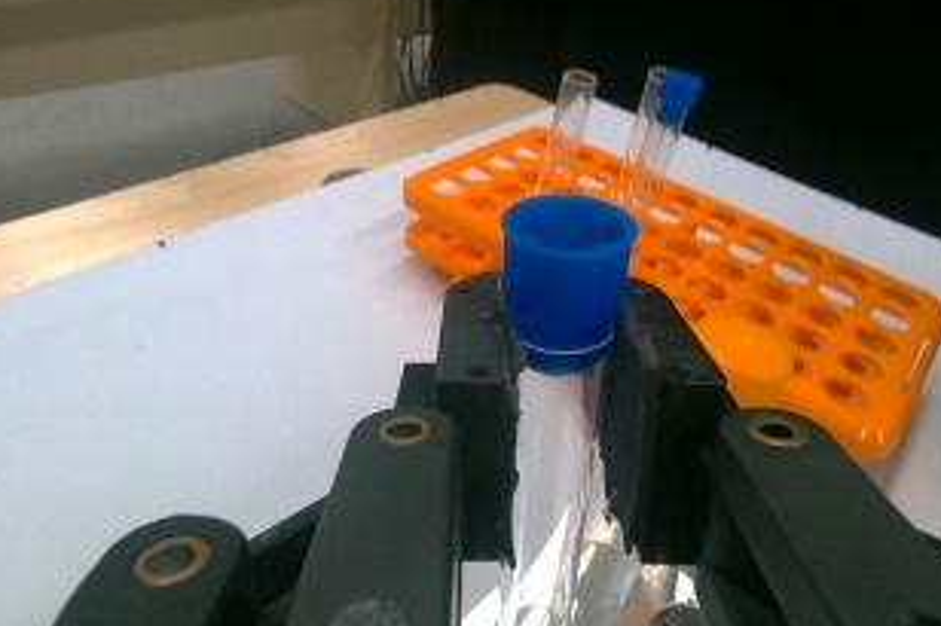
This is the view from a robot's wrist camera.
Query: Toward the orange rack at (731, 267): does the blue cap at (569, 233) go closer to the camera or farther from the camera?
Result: farther
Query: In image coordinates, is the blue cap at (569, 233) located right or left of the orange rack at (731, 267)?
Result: left
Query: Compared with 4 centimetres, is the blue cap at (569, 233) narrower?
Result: yes
